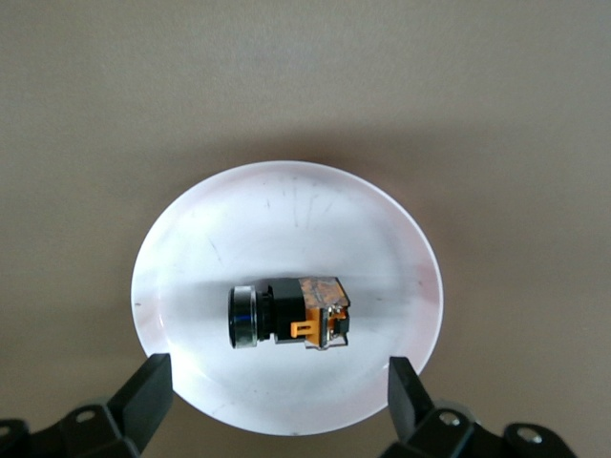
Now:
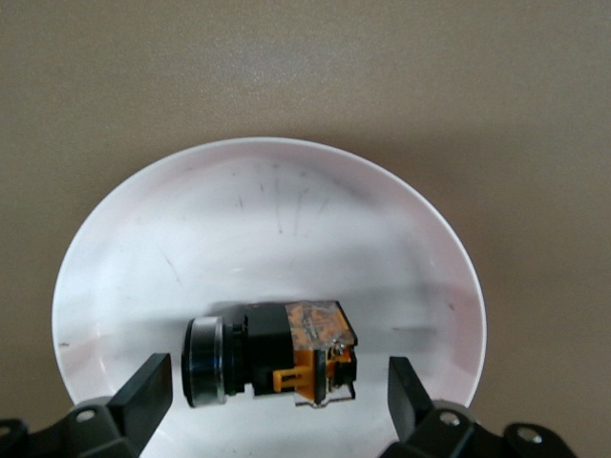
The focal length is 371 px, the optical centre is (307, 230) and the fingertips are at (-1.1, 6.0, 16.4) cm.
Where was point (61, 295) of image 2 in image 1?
[138, 269]
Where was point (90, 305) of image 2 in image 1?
[154, 277]
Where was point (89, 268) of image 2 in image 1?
[156, 250]
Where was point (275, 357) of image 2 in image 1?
[293, 313]
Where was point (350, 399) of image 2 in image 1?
[344, 345]
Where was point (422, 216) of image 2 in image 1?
[399, 218]
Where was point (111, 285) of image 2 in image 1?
[170, 263]
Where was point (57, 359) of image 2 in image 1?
[133, 314]
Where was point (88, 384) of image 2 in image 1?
[152, 333]
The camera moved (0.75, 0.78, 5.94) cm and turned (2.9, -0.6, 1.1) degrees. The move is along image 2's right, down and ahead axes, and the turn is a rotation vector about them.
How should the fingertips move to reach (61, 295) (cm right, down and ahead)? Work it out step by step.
In image 1: (138, 269)
Lens distortion: small
Corrected for the turn = (138, 269) rotated by (-2.9, 0.6, -1.1) degrees = (142, 291)
Parallax in x = 142 - 61 = 81 px
Pixels from centre = 142 - 307 = -165 px
Depth = (focal length × move right - pixels from centre × move ahead) / parallax = (371 × 0.75 - (-165) × 5.94) / 81 = (278.25 - (-980.1)) / 81 = 1258.35 / 81 = 15.5 cm
Right of the camera ≈ -10.4 cm
Down from the camera ≈ 2.8 cm
From the fingertips = (right, down, depth) - fingertips = (-10.4, 2.8, 15.5) - (-1.1, 6.0, 16.4) = (-9.3, -3.2, -0.9) cm
If I closed now, would that point be between the fingertips? no
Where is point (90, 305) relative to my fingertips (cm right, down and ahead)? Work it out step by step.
In image 1: (154, 277)
Lens distortion: small
Corrected for the turn = (154, 277) rotated by (-2.9, 0.6, -1.1) degrees = (158, 299)
Parallax in x = 158 - 90 = 68 px
Pixels from centre = 158 - 307 = -149 px
Depth = (focal length × move right - pixels from centre × move ahead) / parallax = (371 × 0.75 - (-149) × 5.94) / 68 = (278.25 - (-885.06)) / 68 = 1163.31 / 68 = 17.1 cm
Right of the camera ≈ -10.2 cm
Down from the camera ≈ 3.5 cm
From the fingertips = (right, down, depth) - fingertips = (-10.2, 3.5, 17.1) - (-1.1, 6.0, 16.4) = (-9.1, -2.5, 0.7) cm
If I closed now, would that point be between the fingertips? no
